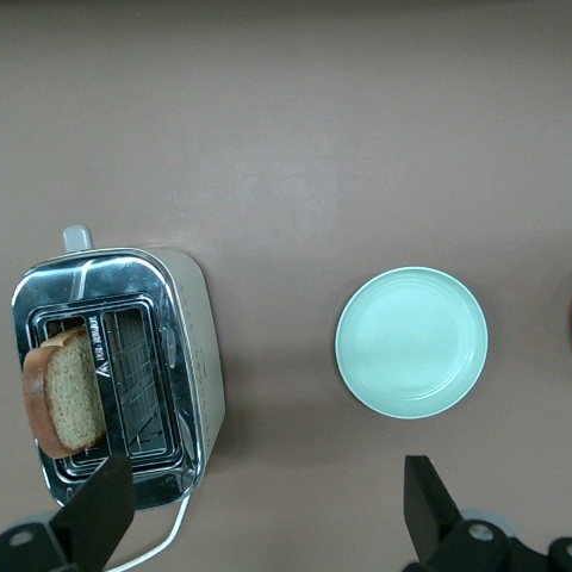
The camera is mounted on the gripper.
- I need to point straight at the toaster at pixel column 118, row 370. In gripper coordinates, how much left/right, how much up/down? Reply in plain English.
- Move the gripper 15.9 centimetres left and 3.5 centimetres down.
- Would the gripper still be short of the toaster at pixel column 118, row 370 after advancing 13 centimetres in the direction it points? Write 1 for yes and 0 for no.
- 1
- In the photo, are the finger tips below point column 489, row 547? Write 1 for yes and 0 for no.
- 0.
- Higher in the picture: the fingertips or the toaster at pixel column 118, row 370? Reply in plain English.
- The toaster at pixel column 118, row 370 is higher in the picture.
